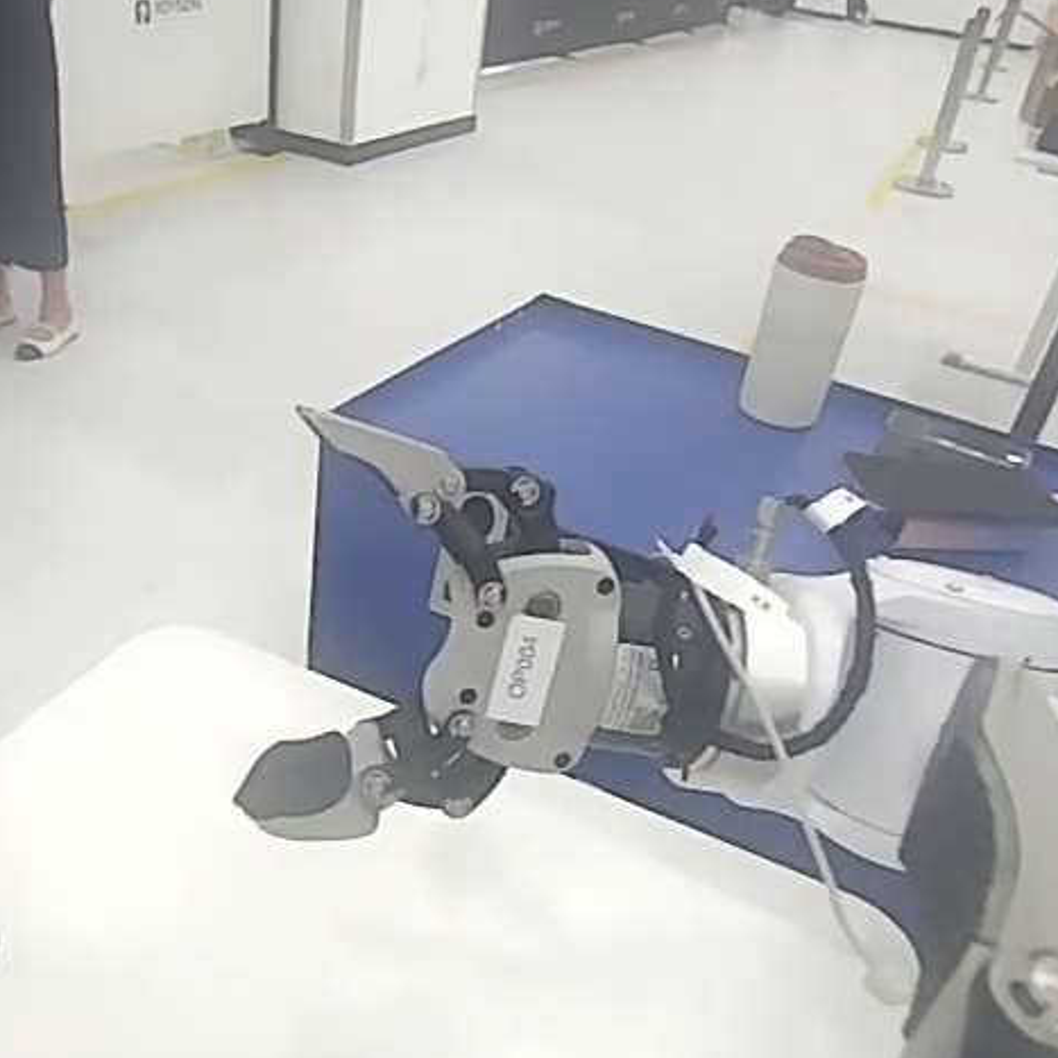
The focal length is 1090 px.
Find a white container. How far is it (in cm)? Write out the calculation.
Location: (814, 288)
Edge pixels: (769, 424), (831, 242)
Size in the image = √((831 - 769)² + (424 - 242)²) = 192 px
Physical size ≈ 16.0 cm
Distance = focal length · physical size / size in the image = 1090 · 16.0 / 192 = 90.8 cm
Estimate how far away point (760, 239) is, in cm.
426.8
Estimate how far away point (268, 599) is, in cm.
206.7
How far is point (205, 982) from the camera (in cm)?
60.2
